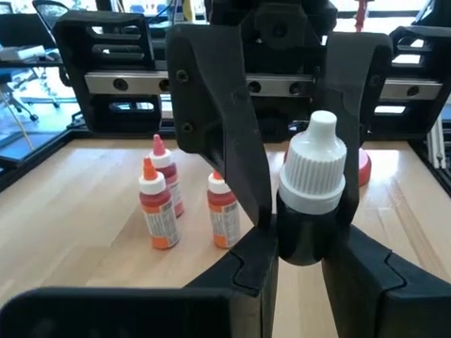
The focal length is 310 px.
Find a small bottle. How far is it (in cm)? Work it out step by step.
Location: (155, 196)
Opposite edges: (142, 206), (171, 199)
Size in the image = √((171 − 142)² + (206 − 199)²) = 30 px
True size ≈ 3.3 cm
Distance = focal length × true size ÷ size in the image = 310 × 3.3 ÷ 30 = 34.1 cm
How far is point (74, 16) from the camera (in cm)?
12.2
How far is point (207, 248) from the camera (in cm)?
38.0
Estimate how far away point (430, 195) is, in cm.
46.6
